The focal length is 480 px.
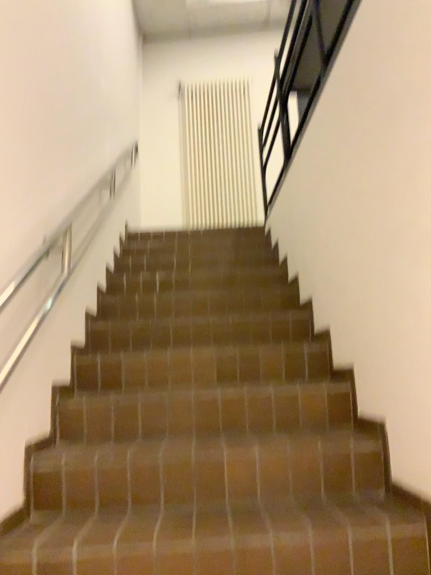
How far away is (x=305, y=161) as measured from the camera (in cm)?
249

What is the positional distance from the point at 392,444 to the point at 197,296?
1.79 metres

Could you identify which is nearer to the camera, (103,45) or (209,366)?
(209,366)

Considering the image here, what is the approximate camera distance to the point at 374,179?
157 centimetres

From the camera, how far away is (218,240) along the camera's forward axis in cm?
438

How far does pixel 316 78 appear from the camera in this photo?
2691 millimetres

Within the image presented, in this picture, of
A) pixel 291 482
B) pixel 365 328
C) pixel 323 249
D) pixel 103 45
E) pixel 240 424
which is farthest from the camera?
pixel 103 45

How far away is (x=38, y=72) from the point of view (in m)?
1.85

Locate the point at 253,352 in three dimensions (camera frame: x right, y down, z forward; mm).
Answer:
(193, 351, 2369)

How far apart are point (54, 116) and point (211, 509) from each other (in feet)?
5.48

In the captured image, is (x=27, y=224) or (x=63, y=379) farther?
(x=63, y=379)

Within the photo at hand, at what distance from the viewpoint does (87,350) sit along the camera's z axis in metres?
2.42

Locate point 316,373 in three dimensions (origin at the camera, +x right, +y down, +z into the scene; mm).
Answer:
(477, 428, 2248)

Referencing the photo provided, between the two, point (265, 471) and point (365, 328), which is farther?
point (365, 328)

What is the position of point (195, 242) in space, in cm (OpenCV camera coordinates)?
(-18, -35, 437)

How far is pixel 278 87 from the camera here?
2924 millimetres

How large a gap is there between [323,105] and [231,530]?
1.78 meters

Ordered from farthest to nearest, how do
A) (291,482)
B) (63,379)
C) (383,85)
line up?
1. (63,379)
2. (291,482)
3. (383,85)

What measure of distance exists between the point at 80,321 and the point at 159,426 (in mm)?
849

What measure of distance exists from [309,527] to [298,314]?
1.35m

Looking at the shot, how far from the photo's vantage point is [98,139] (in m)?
3.14

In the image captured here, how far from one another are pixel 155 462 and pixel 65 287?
0.89 metres

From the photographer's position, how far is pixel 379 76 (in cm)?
151
